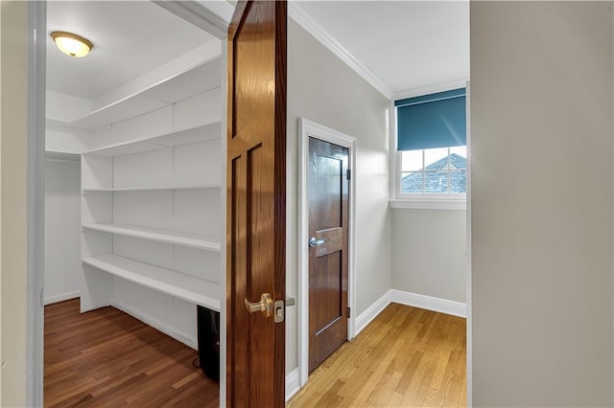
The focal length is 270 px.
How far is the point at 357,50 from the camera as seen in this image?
229 centimetres

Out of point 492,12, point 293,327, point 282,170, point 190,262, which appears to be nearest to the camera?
point 282,170

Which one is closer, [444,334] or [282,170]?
[282,170]

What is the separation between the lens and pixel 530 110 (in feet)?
3.02

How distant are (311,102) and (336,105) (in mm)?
380

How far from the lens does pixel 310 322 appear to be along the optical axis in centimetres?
203

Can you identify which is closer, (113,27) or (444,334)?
(113,27)

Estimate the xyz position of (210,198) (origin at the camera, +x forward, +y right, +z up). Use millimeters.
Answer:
(2256, -804, 44)

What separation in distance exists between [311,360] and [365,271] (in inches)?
41.7

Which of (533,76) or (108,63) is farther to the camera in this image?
(108,63)

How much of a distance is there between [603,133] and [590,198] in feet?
0.64

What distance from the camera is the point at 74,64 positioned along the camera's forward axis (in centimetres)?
252

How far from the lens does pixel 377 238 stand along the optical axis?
3.04 meters

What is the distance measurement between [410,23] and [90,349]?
11.9 feet

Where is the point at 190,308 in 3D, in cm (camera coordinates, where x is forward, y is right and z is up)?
(238, -102, -92)

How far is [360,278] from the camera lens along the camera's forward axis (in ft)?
8.82

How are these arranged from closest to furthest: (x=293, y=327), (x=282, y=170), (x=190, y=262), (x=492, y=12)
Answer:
(x=282, y=170) → (x=492, y=12) → (x=293, y=327) → (x=190, y=262)

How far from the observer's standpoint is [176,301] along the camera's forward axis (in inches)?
97.7

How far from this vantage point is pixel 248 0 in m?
1.03

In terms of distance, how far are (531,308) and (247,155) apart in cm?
114

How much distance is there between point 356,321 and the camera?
259 centimetres

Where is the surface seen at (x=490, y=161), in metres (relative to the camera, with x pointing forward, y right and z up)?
(0.99, 0.67, 0.16)

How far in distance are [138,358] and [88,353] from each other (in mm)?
455
